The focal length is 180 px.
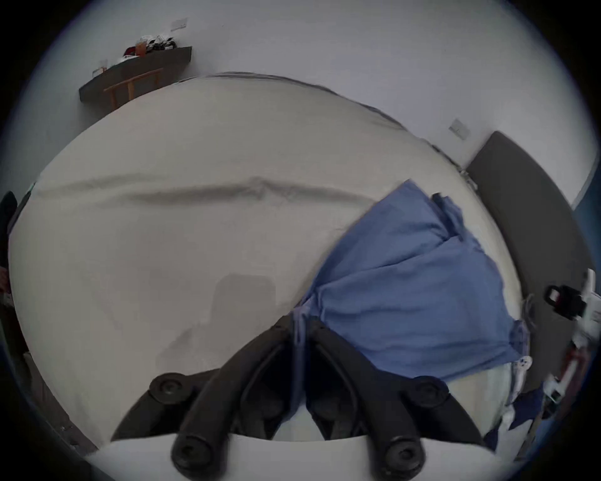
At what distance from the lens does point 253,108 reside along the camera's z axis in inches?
14.98

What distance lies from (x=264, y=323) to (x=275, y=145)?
0.275 m

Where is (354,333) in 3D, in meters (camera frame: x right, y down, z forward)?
(0.054, 0.094, 0.160)

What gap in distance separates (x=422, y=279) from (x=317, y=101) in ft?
2.435

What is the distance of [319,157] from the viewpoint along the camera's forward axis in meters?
0.292

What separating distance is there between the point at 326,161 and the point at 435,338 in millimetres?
319

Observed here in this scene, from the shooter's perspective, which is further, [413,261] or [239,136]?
[239,136]

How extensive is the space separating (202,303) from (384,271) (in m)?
0.189

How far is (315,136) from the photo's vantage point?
345 mm

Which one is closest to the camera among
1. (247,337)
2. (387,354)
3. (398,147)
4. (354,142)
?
(247,337)

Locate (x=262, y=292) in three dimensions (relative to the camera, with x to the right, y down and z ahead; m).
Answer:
(-0.032, 0.043, 0.144)

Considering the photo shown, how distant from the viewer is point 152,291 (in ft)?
0.372

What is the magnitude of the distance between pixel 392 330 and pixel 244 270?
0.170 metres

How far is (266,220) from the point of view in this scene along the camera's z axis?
0.185 meters

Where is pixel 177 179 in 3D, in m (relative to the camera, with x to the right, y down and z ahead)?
(-0.156, -0.078, 0.183)

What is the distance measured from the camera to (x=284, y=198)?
209mm

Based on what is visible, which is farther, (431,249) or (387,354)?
(431,249)

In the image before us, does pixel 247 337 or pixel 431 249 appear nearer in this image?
pixel 247 337

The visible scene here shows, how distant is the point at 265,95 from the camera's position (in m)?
0.491

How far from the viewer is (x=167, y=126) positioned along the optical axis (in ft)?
0.846

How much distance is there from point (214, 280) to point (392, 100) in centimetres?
130.4

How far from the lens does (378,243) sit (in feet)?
0.695

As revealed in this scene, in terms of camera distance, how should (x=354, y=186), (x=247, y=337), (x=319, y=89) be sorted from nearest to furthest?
(x=247, y=337) < (x=354, y=186) < (x=319, y=89)
